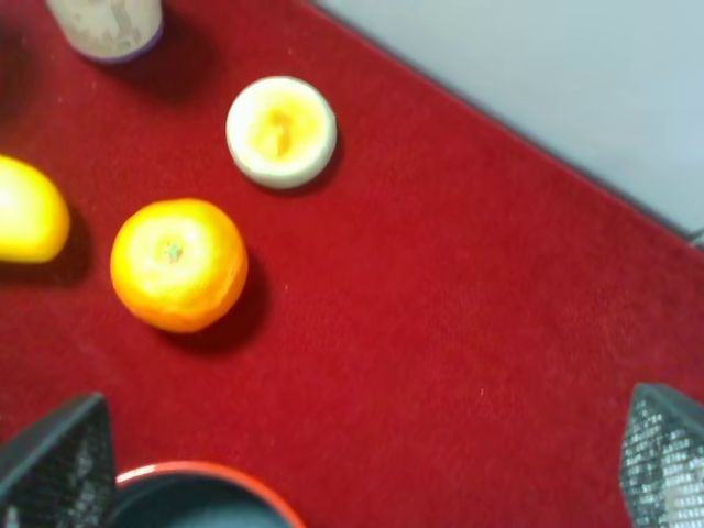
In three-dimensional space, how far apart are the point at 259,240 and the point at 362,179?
3.1 inches
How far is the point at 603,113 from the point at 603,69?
1.3 inches
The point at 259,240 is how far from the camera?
16.6 inches
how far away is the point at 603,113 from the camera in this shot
16.5 inches
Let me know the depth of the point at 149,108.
17.2 inches
